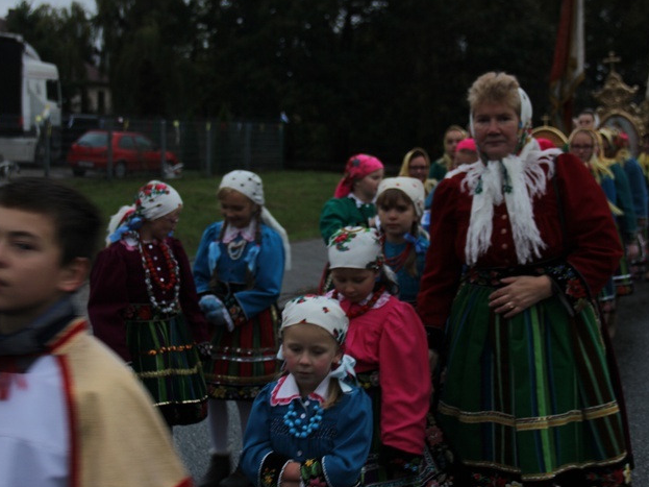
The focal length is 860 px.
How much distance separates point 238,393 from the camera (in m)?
4.59

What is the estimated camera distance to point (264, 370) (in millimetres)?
4603

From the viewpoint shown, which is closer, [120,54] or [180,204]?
[180,204]

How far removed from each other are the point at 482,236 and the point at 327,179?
792 inches

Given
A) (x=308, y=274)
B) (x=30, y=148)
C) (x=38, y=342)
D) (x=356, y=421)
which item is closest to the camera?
(x=38, y=342)

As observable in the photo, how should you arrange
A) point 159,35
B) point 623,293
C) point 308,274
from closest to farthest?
point 623,293 < point 308,274 < point 159,35

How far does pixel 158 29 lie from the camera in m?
36.2

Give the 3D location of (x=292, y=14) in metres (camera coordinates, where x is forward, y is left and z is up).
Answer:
(33.99, 1.28, 9.11)

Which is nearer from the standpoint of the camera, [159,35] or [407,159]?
[407,159]

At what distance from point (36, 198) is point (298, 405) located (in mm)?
1479

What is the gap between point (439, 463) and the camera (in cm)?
362

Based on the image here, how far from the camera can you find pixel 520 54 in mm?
35197

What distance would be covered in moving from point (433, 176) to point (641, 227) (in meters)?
2.35

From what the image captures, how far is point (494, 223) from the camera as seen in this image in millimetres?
3493

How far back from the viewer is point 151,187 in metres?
4.29

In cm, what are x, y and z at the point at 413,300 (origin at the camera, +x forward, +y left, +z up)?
(474, -49, -32)

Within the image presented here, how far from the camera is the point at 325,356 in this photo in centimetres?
310

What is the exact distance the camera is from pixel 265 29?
112 feet

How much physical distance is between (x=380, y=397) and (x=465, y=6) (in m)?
34.9

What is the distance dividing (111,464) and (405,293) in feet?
10.2

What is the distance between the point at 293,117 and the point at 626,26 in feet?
62.6

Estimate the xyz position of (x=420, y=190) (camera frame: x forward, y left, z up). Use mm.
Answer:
(4993, -558, 309)

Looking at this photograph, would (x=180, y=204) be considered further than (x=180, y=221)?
No
